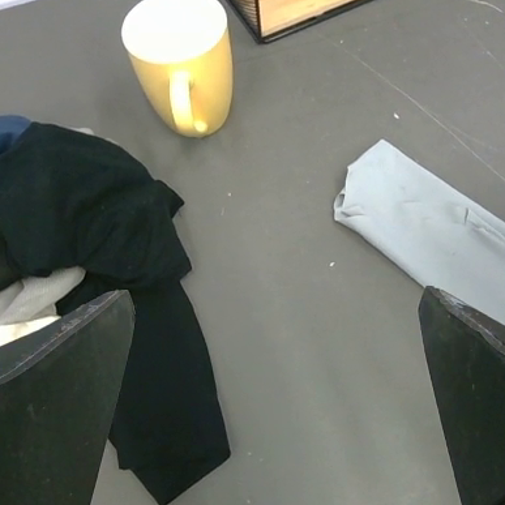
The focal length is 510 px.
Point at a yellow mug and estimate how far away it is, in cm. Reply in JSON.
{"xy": [180, 60], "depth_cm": 36.9}
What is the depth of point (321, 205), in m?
0.42
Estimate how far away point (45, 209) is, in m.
0.34
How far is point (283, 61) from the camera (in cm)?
50.0
